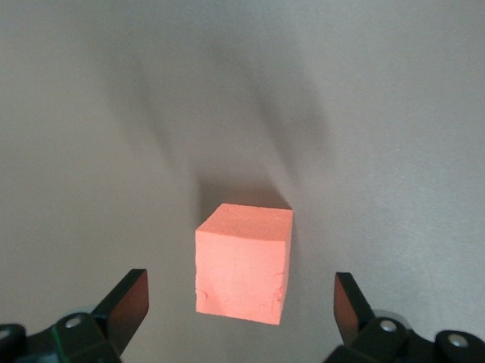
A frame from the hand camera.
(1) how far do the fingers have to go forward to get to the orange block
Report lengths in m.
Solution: 0.038 meters
